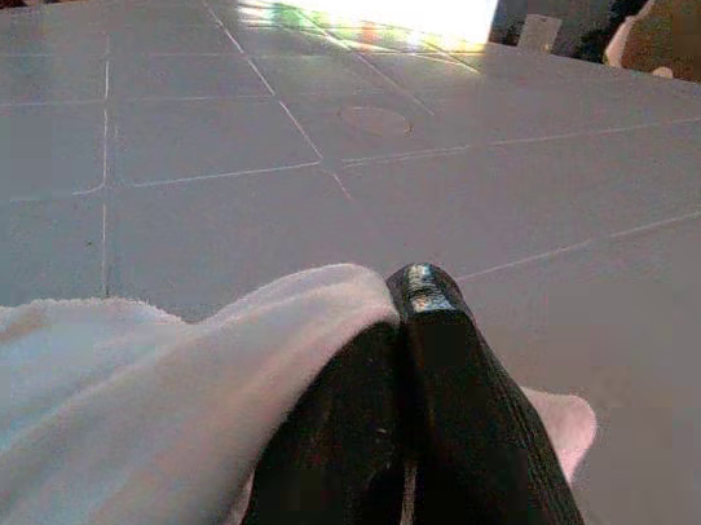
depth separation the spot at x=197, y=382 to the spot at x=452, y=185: 9.0 inches.
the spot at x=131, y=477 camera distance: 2.5 inches.
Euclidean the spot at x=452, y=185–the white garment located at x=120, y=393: 9.8 inches.
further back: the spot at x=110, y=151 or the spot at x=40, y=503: The spot at x=110, y=151.
